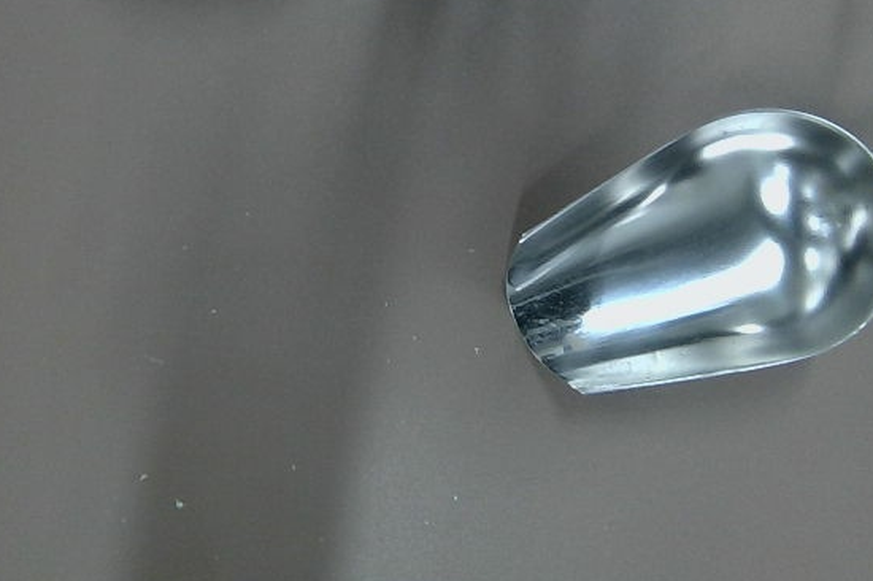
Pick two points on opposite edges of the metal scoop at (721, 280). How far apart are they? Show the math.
Real size ≈ 9.8 cm
Edge pixels: (695, 129), (737, 371)
Size in pixels = √((737 − 695)² + (371 − 129)²) = 246 px
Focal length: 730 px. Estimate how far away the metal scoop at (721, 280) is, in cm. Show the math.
Depth = focal length × real size ÷ size in pixels = 730 × 9.8 ÷ 246 = 29.1 cm
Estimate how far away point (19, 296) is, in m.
0.319
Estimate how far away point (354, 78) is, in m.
0.324
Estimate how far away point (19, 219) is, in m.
0.321
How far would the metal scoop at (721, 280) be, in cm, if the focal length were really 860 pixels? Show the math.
Depth = focal length × real size ÷ size in pixels = 860 × 9.8 ÷ 246 = 34.3 cm
